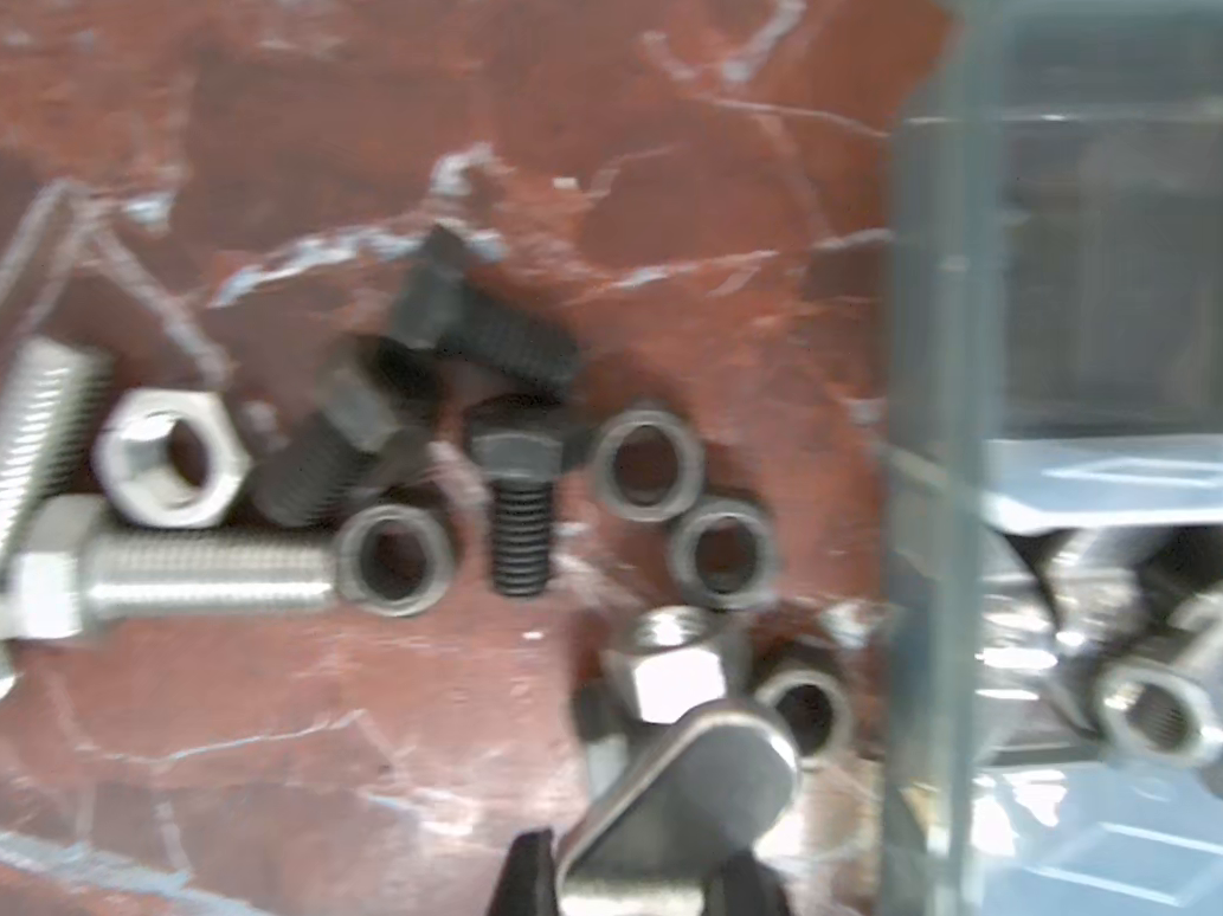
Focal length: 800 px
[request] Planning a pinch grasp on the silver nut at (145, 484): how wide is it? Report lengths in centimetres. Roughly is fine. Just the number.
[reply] 3
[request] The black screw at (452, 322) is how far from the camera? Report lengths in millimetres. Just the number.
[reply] 135
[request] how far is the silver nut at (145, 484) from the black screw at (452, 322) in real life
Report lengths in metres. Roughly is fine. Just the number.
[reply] 0.07
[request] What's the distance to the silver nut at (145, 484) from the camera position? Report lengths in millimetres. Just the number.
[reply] 145
